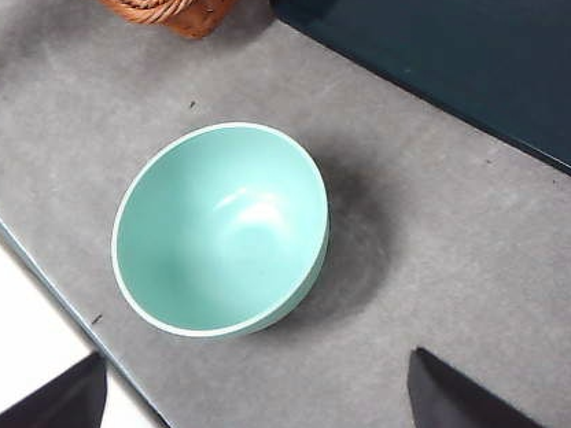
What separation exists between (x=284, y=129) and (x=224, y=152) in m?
0.06

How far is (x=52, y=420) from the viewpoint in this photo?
93 millimetres

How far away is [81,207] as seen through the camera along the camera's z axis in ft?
1.37

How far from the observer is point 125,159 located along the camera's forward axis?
0.42m

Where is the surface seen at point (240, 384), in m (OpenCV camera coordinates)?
(-0.024, 0.094, 0.336)

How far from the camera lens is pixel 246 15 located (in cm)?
44.2

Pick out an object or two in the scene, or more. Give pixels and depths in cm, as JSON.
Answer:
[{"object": "dark flat tray", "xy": [492, 17], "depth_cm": 37.8}]

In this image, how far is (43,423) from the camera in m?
0.09

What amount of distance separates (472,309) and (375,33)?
0.19 metres

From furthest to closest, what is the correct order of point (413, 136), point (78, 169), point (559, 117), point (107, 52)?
1. point (107, 52)
2. point (78, 169)
3. point (413, 136)
4. point (559, 117)

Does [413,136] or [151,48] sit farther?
[151,48]

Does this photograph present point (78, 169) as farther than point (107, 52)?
No

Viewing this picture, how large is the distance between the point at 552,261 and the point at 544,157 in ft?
0.18

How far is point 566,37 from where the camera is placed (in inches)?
14.08

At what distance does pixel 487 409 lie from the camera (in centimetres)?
9.5

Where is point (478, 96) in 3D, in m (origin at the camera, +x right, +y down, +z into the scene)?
(0.109, -0.067, 0.359)

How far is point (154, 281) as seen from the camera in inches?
13.15

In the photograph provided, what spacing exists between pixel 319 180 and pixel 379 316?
3.44 inches
